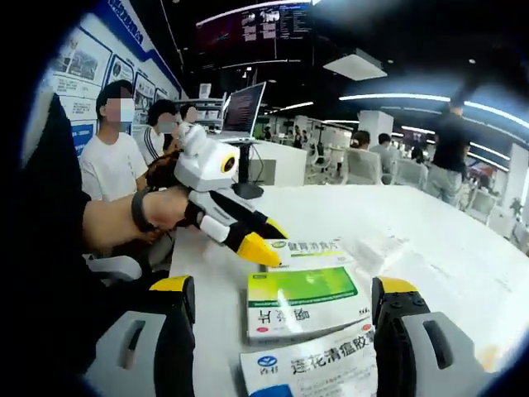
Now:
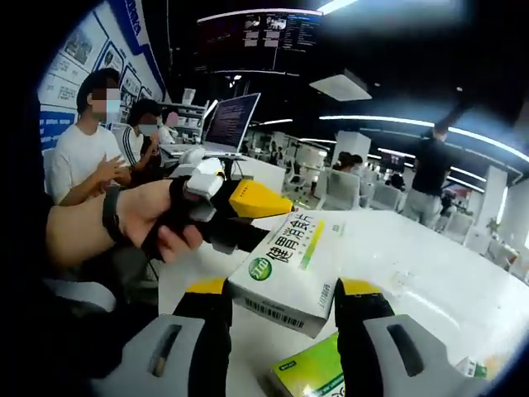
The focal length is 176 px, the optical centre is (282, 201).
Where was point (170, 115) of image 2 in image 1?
[189, 110]
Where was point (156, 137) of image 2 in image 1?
[177, 133]
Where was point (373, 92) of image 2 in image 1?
[387, 69]
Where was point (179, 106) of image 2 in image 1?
[197, 101]
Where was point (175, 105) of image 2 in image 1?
[193, 100]
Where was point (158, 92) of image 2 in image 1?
[173, 91]
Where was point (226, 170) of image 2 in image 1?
[243, 155]
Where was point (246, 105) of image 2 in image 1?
[254, 94]
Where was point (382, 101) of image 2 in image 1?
[397, 78]
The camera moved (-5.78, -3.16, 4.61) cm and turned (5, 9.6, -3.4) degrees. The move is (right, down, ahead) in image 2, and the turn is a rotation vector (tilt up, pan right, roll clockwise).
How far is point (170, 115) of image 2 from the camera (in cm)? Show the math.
Match in image 1: (189, 110)
Lens distortion: too large to triangulate
Depth ≈ 164.6 cm
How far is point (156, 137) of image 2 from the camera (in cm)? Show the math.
Match in image 1: (177, 133)
Lens distortion: too large to triangulate
Depth ≈ 100.9 cm
